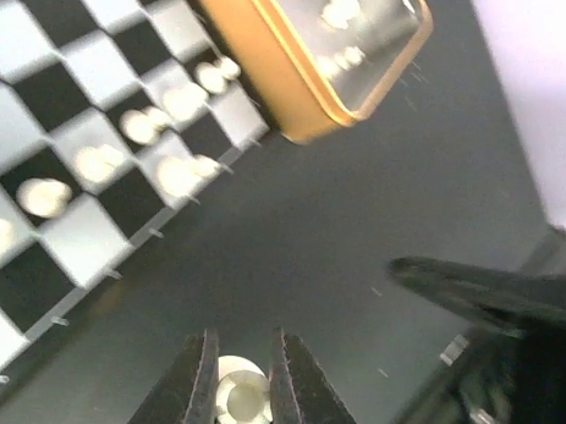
Need to know if point (364,48) is further from the camera than point (302,332).
Options: No | Yes
Yes
Camera distance of point (488,368)?
Options: 12.2 inches | 18.4 inches
18.4 inches
28 inches — is point (290,121) closer than that to the camera?
Options: No | Yes
Yes
How far off is point (3,310) from whoever took this picture?
Options: 7.3 inches | 5.0 inches
7.3 inches
Tell me the distance between point (364,48) and point (488,368).
Options: 12.5 inches | 19.2 inches
12.5 inches
Point (229,11) — depth?
Options: 5.4 inches | 53.6 inches | 24.9 inches | 11.6 inches
11.6 inches
Point (290,121) to point (302,332), how far?
Options: 5.6 inches | 3.1 inches
5.6 inches
how far away is point (213,23) from the camera in this shot
Options: 11.7 inches | 23.9 inches
11.7 inches
